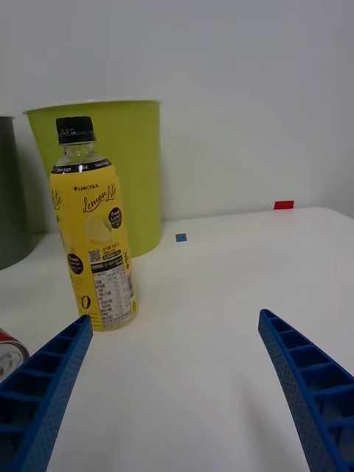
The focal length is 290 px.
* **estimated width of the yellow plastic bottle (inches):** 2
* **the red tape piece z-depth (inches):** 25
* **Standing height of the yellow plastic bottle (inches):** 8
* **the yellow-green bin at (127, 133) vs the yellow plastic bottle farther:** yellow-green bin
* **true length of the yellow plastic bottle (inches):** 8
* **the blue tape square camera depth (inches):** 21
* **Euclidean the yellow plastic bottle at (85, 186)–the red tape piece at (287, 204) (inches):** 20
